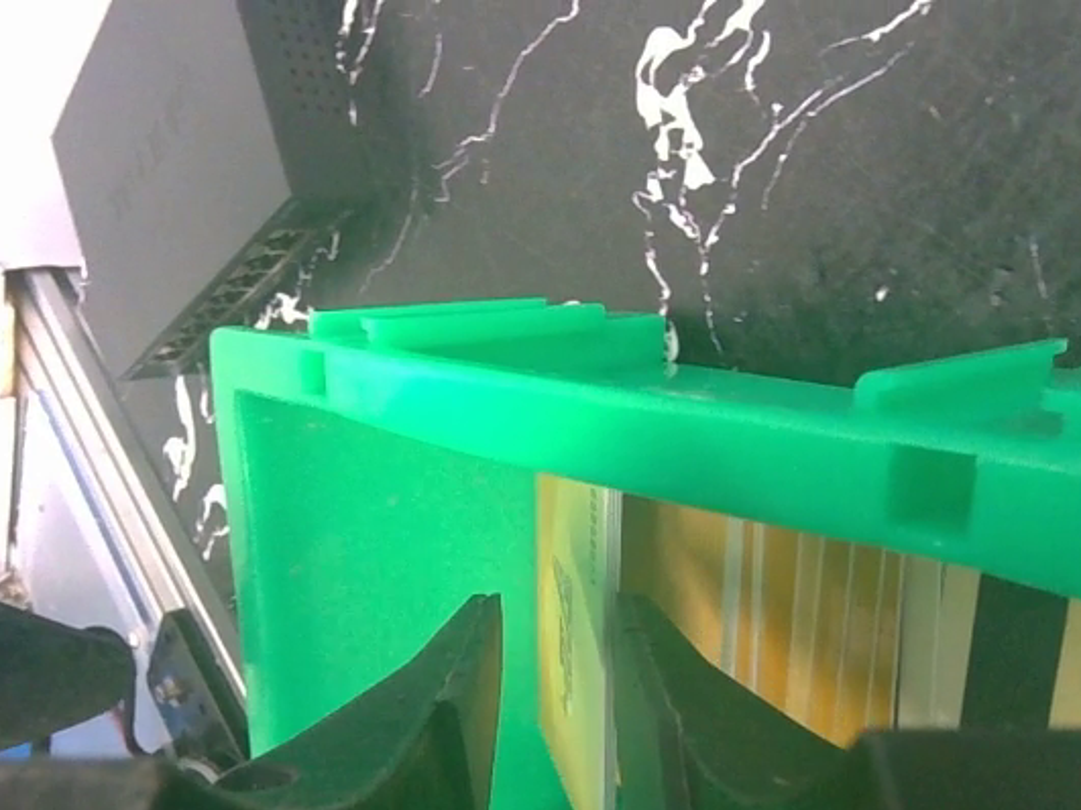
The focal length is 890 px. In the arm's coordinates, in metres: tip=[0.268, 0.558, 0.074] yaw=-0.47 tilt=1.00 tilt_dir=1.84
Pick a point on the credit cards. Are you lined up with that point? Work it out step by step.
Credit cards: pixel (782, 611)
Spot straight below the gripper: (660, 560)
Offset right in the picture ≈ 0.026 m
Offset up in the picture ≈ -0.005 m
Picture right, in the arm's axes = (cos(yaw), sin(yaw)) = (cos(-0.47), sin(-0.47)) = (0.892, -0.453)
Picture up, in the arm's axes = (-sin(yaw), cos(yaw)) = (0.453, 0.892)
Move = offset right * picture right + offset up * picture up = 0.026 * (0.892, -0.453) + (-0.005) * (0.453, 0.892) = (0.021, -0.016) m
Target = tip + move = (0.268, 0.558) + (0.021, -0.016) = (0.289, 0.542) m
Length of the move = sqrt(0.021^2 + (-0.016)^2) = 0.026 m
Lined up (within 0.02 m)? 0.026 >= 0.02, so no
